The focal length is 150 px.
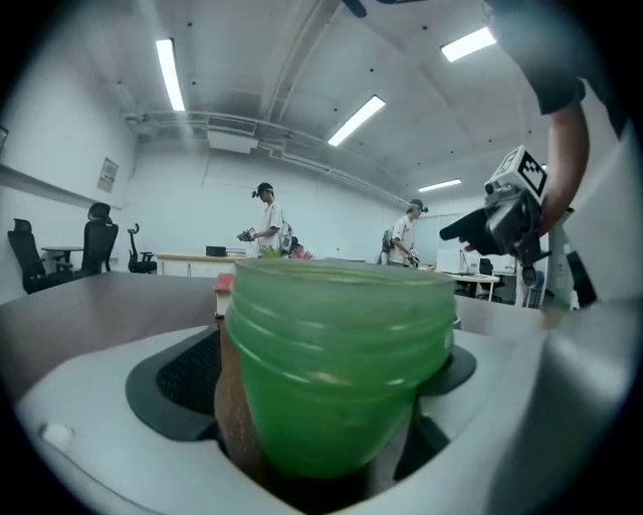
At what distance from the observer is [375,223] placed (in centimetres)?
472.8

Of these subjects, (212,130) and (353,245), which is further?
(353,245)

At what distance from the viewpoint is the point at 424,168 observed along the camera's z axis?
3886mm

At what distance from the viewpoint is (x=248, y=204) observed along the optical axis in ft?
9.928

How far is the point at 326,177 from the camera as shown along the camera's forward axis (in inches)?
150.30

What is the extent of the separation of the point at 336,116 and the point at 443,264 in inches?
132.38

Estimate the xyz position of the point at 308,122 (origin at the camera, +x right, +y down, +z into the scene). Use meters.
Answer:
(-0.186, -2.909, 2.696)

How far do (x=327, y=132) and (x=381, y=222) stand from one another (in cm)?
323.8

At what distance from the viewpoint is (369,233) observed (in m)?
4.625

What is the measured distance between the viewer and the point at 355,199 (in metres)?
4.292

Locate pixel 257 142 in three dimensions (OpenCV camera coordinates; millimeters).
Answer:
(-1163, -2186, 2437)

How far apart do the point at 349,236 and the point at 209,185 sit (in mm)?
3696

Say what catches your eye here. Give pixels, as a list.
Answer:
- translucent green plastic cup [337,363]

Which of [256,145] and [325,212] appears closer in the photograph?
[256,145]

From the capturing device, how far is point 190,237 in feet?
8.279

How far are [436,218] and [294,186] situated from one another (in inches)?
188.96

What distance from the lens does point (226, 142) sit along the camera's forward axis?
7.572ft

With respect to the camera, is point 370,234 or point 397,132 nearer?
point 397,132
